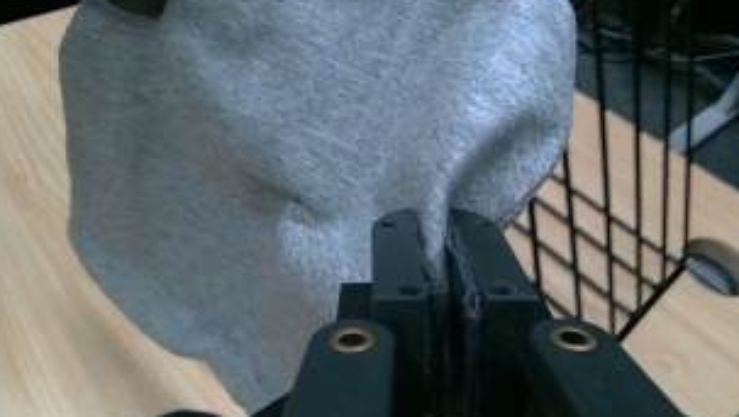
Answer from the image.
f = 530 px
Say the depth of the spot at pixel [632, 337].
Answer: The spot at pixel [632, 337] sits about 31.4 centimetres away.
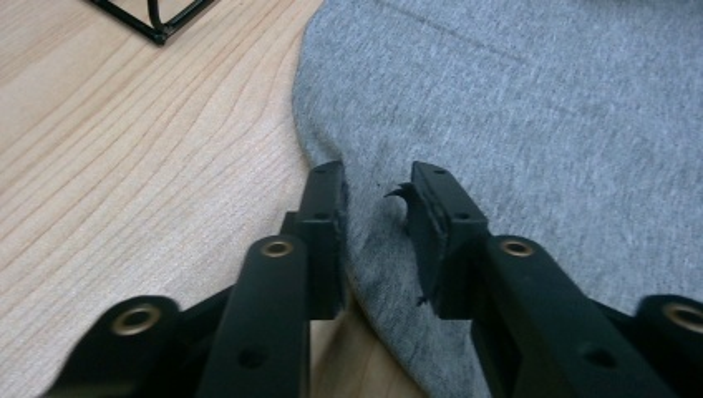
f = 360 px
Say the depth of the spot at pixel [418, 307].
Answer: The spot at pixel [418, 307] sits about 8.9 centimetres away.
